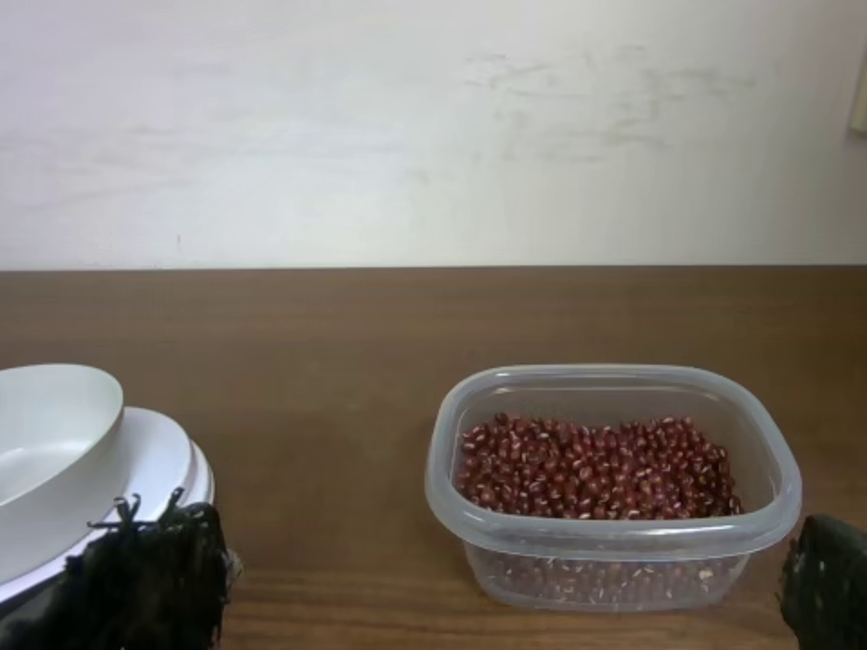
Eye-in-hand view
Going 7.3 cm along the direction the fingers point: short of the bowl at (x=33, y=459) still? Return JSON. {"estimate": true}
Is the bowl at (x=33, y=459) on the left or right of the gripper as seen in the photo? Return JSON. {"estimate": "left"}
